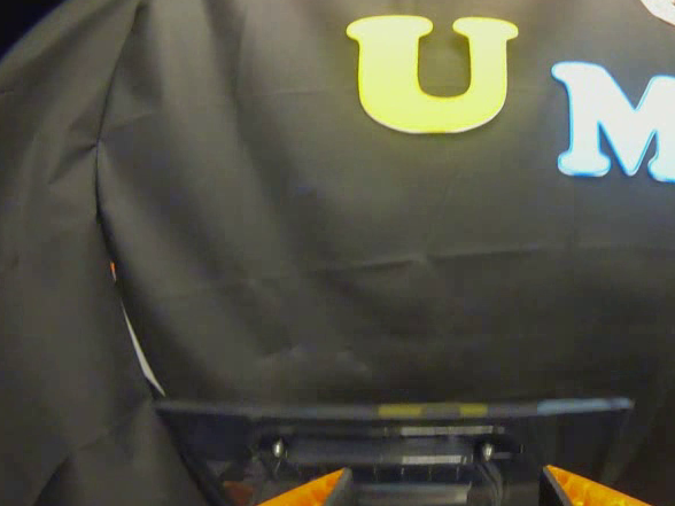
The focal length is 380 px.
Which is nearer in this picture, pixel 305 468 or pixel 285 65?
pixel 305 468

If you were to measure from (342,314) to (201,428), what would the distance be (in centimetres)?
43.8

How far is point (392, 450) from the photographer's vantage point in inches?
9.28

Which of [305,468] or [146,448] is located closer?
[305,468]

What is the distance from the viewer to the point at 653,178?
548 millimetres

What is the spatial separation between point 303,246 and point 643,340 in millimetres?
777

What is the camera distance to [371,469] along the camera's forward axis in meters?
0.238

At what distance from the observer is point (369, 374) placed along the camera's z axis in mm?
718

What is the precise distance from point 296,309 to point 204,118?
44.5cm

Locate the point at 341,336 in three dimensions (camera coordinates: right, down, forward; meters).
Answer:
(0.004, 0.181, 0.705)

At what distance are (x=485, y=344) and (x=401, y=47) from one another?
68.4 cm

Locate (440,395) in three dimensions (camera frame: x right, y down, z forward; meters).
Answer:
(0.208, 0.344, 0.718)

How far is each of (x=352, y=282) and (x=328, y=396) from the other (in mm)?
281

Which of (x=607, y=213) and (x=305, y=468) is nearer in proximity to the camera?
(x=305, y=468)

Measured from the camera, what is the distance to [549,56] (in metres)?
0.543

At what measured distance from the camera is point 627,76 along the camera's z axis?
514mm

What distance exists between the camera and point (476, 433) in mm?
218

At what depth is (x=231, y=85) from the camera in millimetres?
604

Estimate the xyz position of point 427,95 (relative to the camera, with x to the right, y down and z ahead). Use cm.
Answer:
(13.3, -32.6, 60.5)

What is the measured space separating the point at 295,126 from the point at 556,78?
1.573 feet

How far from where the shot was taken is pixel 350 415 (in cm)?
25.2
